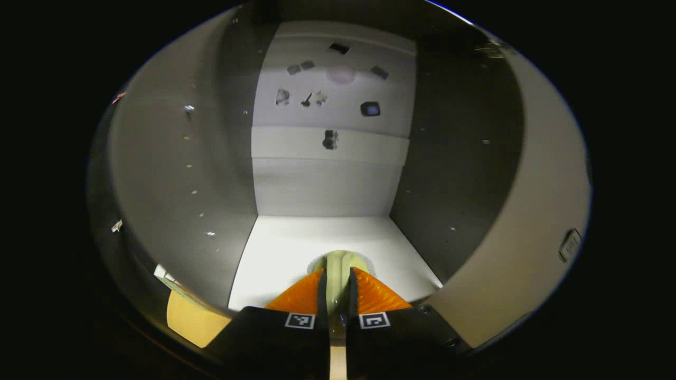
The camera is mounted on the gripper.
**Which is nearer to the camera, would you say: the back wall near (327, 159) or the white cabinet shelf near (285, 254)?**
white cabinet shelf

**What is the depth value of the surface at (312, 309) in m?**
0.075

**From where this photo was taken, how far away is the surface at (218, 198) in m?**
0.191

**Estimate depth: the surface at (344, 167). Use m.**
0.377

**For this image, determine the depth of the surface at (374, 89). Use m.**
0.296

